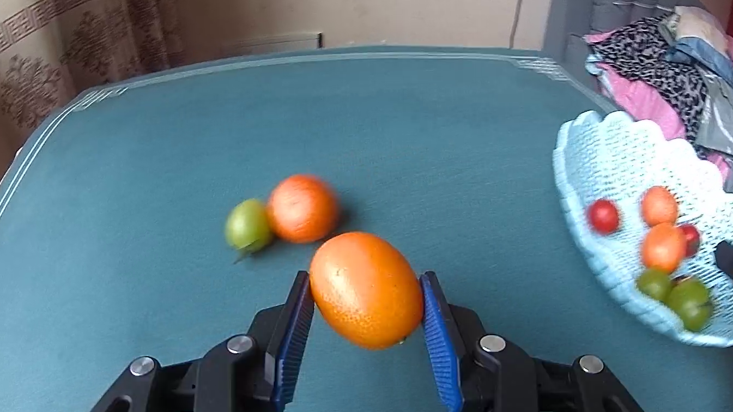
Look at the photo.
Does a push to the left in the image carry the green tomato at 247,227 away from or toward the orange at 365,289?
=> Away from
If I push the green tomato at 247,227 from its right side, will it move toward the centre or away from the centre of the photo?
=> Away from the centre
